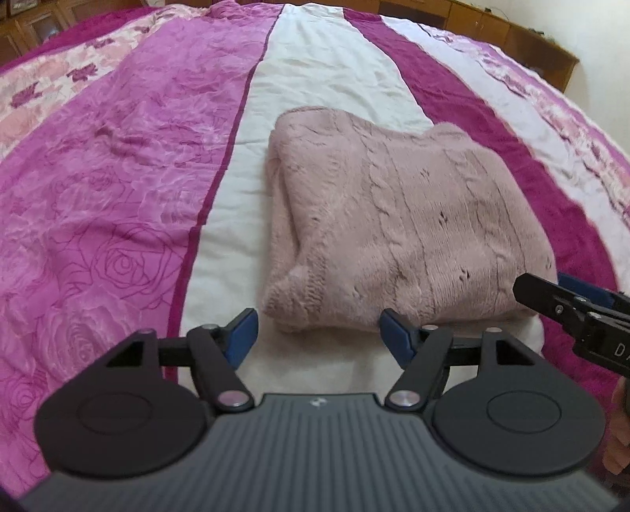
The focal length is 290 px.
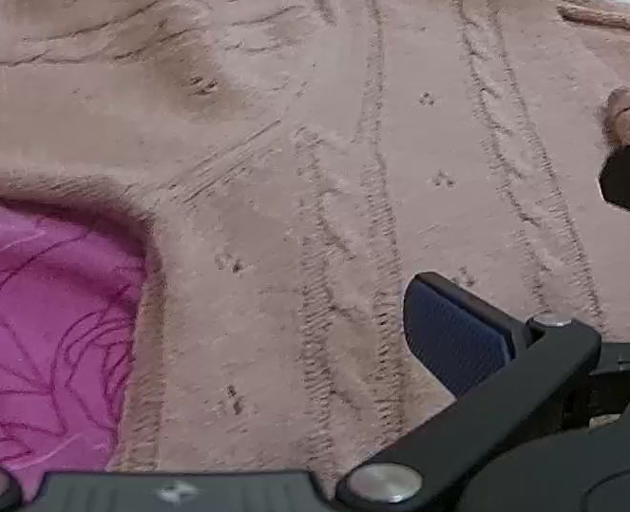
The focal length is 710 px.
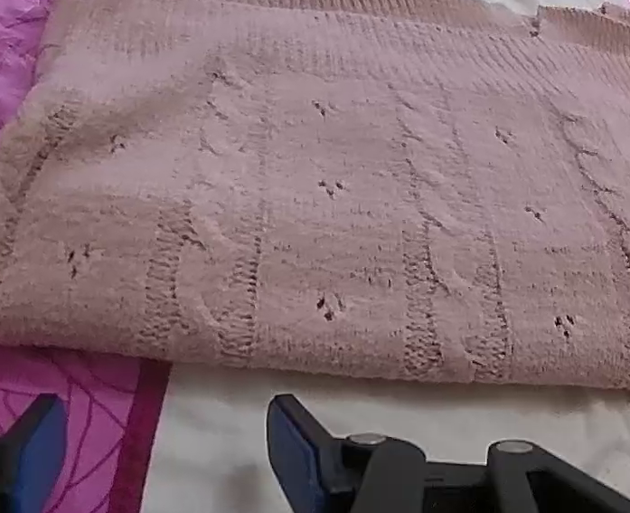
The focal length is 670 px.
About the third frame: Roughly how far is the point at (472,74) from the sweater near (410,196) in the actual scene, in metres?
~0.103 m
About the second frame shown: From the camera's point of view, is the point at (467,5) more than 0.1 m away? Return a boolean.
true
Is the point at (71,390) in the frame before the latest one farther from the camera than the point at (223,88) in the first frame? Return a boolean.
false
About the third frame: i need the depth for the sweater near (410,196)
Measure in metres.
~0.228 m
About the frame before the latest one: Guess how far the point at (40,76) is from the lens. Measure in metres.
~0.254 m
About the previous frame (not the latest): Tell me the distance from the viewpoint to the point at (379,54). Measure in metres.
~0.309 m
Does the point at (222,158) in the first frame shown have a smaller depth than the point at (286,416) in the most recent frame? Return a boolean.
false
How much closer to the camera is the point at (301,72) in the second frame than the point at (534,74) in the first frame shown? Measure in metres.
0.609 m
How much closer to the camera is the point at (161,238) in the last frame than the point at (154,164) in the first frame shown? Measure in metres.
0.077 m
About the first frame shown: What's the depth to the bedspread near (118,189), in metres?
~0.229 m
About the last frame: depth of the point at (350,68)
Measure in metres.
~0.282 m
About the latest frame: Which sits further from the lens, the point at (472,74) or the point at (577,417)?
the point at (472,74)
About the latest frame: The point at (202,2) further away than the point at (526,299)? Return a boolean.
true
